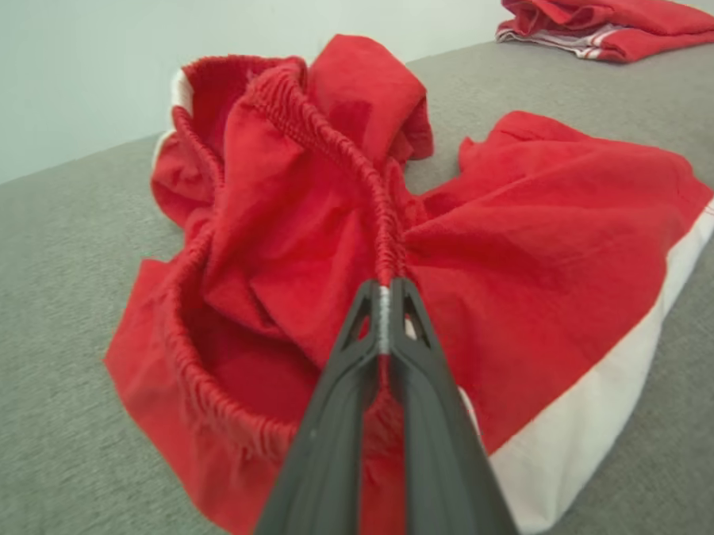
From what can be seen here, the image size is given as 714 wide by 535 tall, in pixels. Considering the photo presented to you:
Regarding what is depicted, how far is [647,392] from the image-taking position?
4.90 inches

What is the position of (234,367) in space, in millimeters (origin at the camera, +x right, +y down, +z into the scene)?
(-41, 33, 132)

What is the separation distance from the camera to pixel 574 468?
0.109 m

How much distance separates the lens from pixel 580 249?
0.136m

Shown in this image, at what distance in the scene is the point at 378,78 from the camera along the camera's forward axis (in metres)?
0.175

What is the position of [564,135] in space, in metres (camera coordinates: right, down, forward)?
(0.105, -0.067, 0.186)

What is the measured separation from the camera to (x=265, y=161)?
13.1 cm

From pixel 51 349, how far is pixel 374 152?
6.09 inches

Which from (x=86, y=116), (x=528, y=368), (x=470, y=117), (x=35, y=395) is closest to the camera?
(x=528, y=368)

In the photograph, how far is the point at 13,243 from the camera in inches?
8.58

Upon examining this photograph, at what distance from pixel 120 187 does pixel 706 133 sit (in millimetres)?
371

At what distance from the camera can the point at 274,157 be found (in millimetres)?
132

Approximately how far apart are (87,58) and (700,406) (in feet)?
1.807

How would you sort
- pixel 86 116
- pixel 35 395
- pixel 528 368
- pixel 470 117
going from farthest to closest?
pixel 86 116
pixel 470 117
pixel 35 395
pixel 528 368

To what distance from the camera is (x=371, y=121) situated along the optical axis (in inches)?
6.49

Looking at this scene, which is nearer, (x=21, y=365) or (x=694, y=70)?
(x=21, y=365)

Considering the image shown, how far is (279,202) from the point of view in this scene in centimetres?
13.3

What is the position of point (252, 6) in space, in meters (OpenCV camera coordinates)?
(-0.120, -0.300, 0.430)

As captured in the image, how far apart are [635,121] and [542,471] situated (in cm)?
23.5

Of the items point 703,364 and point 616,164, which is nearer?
point 703,364

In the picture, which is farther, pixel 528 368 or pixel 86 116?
pixel 86 116

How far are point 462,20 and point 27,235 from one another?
593 millimetres

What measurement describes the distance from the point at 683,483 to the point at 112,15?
1.801 feet
